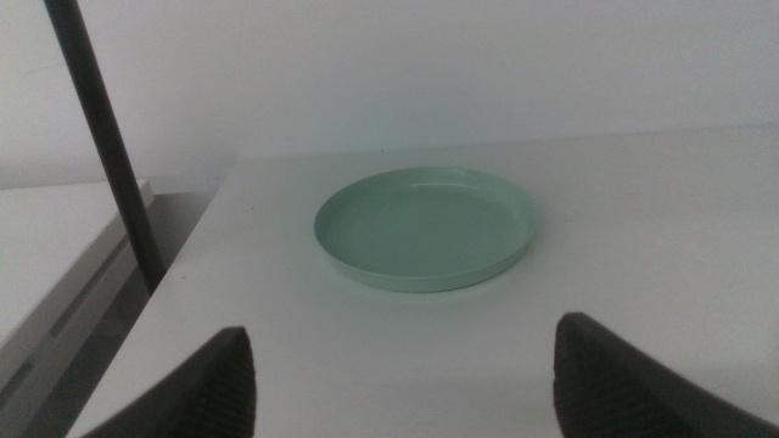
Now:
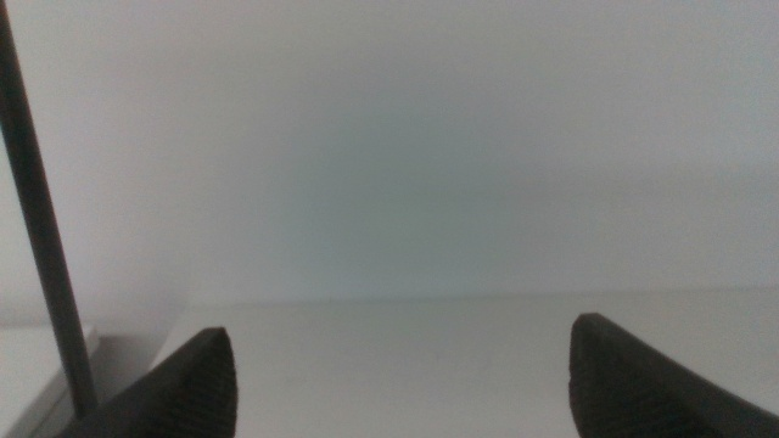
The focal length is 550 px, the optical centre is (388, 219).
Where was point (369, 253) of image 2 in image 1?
[421, 94]
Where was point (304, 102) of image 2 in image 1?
out of view
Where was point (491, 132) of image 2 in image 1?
out of view
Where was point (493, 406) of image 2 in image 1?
[562, 229]
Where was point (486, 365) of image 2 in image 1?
[553, 196]
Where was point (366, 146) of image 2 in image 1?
out of view
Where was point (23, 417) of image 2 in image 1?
[80, 252]
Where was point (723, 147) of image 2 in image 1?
out of view
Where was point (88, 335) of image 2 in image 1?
[143, 188]
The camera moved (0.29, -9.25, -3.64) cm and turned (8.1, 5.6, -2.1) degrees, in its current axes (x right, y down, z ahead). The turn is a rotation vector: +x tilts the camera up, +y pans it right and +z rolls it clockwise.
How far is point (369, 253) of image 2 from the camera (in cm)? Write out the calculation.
Same point in image 1: (421, 94)
Lens distortion: small
Corrected for the turn = (421, 94) rotated by (-8.1, -5.6, 2.1) degrees = (370, 174)
Parallax in y = 174 - 253 = -79 px
Pixels from centre = 174 - 219 = -45 px
Depth = (focal length * move down - pixels from centre * move ahead) / parallax = (550 * (-9.25) - (-45) * (-3.64)) / (-79) = (-5087.5 - 163.8) / (-79) = -5251.3 / (-79) = 66.5 cm
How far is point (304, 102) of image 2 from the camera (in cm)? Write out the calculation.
Same point in image 1: out of view, so can't triangulate
Depth ≈ 60.4 cm
